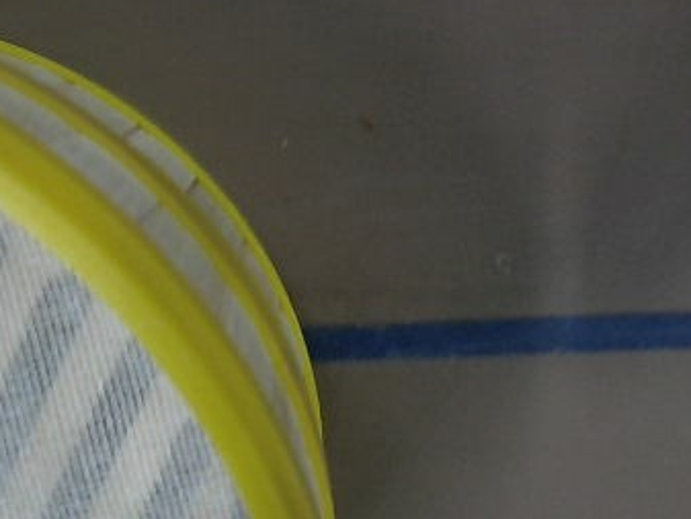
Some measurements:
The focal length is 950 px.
Operator: Can you estimate how far the surface at (x=181, y=341) is from the surface at (x=117, y=185)? Tell me briefly.
Robot: Roughly 1.1 inches in a straight line.
Operator: what depth is the surface at (x=345, y=214) at
Tell me briefly.
Robot: I'd say 9.6 inches.
Operator: Next: the surface at (x=605, y=181) or the surface at (x=181, y=341), which is closer to the camera? Tell me briefly.
Robot: The surface at (x=181, y=341) is nearer the lens.
Operator: Is it more than 10 inches from the camera to the surface at (x=117, y=185)?
Robot: No.
Operator: Could you estimate how far the surface at (x=130, y=17) is from the camera? Tell me briefly.
Robot: Close to 9.1 inches.
Operator: Depth estimate for the surface at (x=409, y=286), please. Tell me briefly.
Robot: Its depth is about 9.8 inches.
